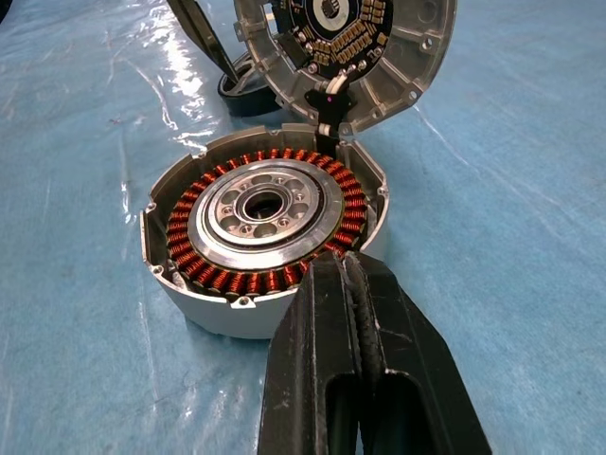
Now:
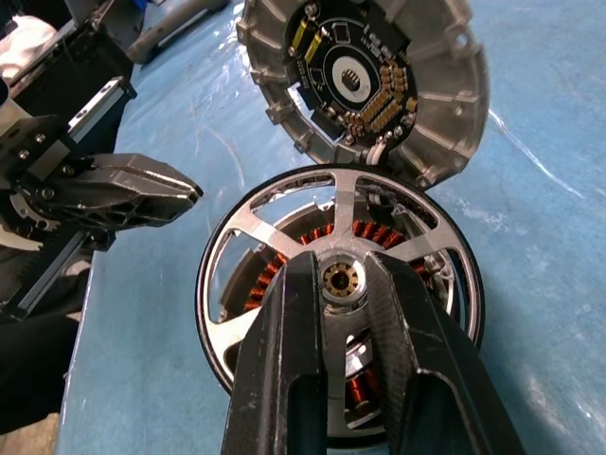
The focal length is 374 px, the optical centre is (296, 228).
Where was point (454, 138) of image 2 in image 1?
[412, 74]
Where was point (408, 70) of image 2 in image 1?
[388, 4]
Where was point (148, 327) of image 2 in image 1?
[24, 236]
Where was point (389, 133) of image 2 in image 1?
[353, 66]
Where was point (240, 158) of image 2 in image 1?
[163, 94]
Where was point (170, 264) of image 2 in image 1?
[64, 178]
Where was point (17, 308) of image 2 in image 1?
out of view
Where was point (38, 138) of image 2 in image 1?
out of view
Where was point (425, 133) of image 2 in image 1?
[388, 66]
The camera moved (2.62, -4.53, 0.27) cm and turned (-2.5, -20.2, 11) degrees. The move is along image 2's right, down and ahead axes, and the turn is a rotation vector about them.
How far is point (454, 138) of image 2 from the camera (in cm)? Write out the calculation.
Same point in image 1: (412, 74)
Lens distortion: small
With the camera's turn undone = (412, 74) rotated by (2.5, 20.2, -11) degrees = (542, -14)
Parallax in y = -14 - 138 = -152 px
Pixels from centre = -14 - 228 = -242 px
Depth = (focal length * move down - pixels from centre * move ahead) / parallax = (374 * (-4.53) - (-242) * 0.27) / (-152) = (-1694.22 - (-65.34)) / (-152) = -1628.88 / (-152) = 10.7 cm
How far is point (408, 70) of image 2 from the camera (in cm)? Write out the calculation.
Same point in image 1: (388, 4)
Lens distortion: small
With the camera's turn undone = (388, 4) rotated by (2.5, 20.2, -11) degrees = (494, -84)
Parallax in y = -84 - 70 = -154 px
Pixels from centre = -84 - 228 = -312 px
Depth = (focal length * move down - pixels from centre * move ahead) / parallax = (374 * (-4.53) - (-312) * 0.27) / (-154) = (-1694.22 - (-84.24)) / (-154) = -1609.98 / (-154) = 10.5 cm
